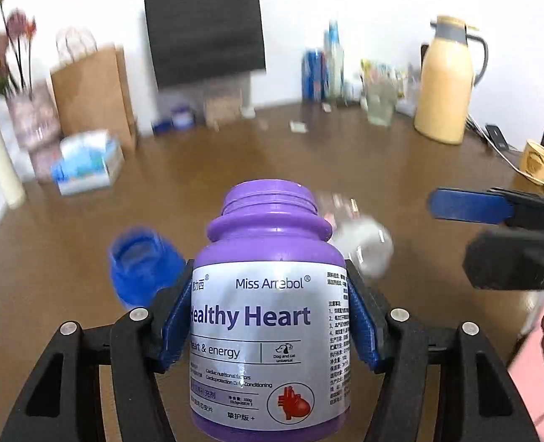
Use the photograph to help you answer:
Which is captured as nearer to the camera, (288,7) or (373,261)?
(373,261)

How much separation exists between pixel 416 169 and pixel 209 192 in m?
0.363

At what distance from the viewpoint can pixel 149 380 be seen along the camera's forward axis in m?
0.051

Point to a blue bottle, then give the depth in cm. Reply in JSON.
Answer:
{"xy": [140, 265], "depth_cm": 15.5}

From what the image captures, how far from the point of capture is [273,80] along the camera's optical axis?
0.688 m

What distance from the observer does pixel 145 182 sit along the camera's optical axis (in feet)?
1.367

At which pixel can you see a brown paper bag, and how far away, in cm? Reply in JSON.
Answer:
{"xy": [92, 94], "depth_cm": 43.7}

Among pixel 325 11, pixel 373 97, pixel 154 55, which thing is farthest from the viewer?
pixel 325 11

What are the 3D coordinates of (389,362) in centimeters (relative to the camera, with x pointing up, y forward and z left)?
(-4.3, 6.3, -3.5)

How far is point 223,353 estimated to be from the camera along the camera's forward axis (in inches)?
2.76

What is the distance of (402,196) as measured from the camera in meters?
0.355

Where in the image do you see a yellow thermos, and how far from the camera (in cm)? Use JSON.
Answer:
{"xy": [446, 94], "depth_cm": 43.4}

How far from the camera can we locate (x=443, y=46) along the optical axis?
0.386 metres

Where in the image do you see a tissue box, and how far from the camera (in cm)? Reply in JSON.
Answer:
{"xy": [87, 167], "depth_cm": 38.6}

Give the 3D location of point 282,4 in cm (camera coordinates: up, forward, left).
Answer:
(60.5, 53.9, -3.1)

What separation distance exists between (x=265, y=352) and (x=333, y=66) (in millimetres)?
817

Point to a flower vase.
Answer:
[33,119]

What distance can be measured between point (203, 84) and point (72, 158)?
1.135 ft

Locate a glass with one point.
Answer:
(379, 106)

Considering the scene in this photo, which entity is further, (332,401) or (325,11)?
(325,11)

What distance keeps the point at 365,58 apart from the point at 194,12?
626 mm

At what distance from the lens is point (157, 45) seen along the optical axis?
0.411m

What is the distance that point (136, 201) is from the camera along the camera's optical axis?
14.71 inches
